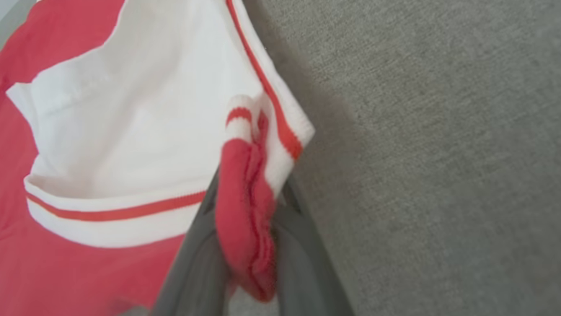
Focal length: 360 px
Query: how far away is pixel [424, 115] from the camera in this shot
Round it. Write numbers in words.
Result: eleven centimetres
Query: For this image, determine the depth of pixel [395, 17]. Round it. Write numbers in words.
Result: twelve centimetres
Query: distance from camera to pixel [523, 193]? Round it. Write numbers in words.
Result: nine centimetres
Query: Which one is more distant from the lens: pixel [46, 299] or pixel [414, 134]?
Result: pixel [46, 299]
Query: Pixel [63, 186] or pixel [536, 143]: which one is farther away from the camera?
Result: pixel [63, 186]
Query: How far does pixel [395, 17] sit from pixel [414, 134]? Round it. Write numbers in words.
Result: four centimetres
